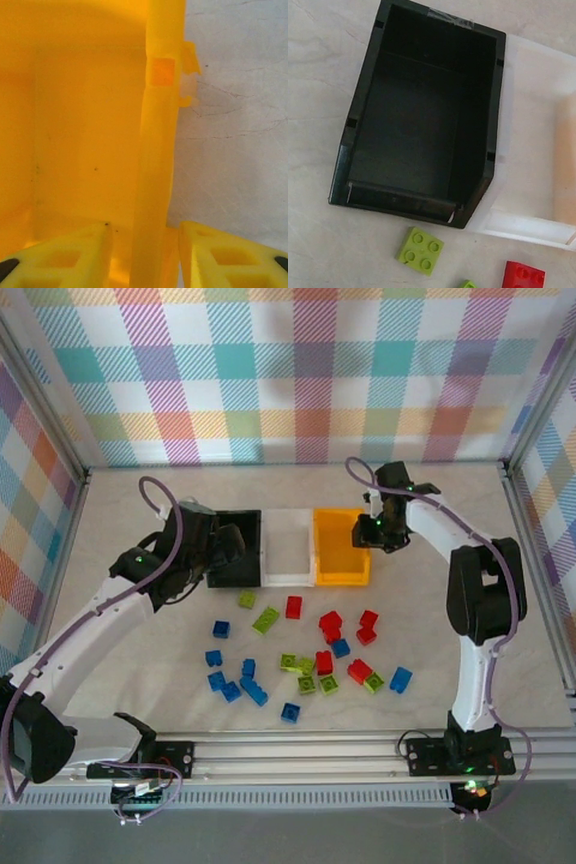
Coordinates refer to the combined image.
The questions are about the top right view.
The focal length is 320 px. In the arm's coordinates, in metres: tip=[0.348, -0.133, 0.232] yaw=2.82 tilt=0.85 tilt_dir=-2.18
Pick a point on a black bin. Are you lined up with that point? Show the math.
Black bin: pixel (416, 133)
Spot straight below the gripper: (355, 246)
Gap right in the image ≈ 0.055 m
Gap up in the image ≈ 0.108 m
Image right, in the arm's axes = (cos(yaw), sin(yaw)) = (cos(2.82), sin(2.82)) = (-0.949, 0.316)
Image up, in the arm's axes = (-sin(yaw), cos(yaw)) = (-0.316, -0.949)
Move = gap right * image right + gap up * image up = 0.055 * (-0.949, 0.316) + 0.108 * (-0.316, -0.949) = (-0.086, -0.085) m
New position = tip + move = (0.348, -0.133) + (-0.086, -0.085) = (0.262, -0.218) m
Distance to move = sqrt((-0.086)^2 + (-0.085)^2) = 0.121 m
Lined up (within 0.02 m)? 0.121 >= 0.02, so no
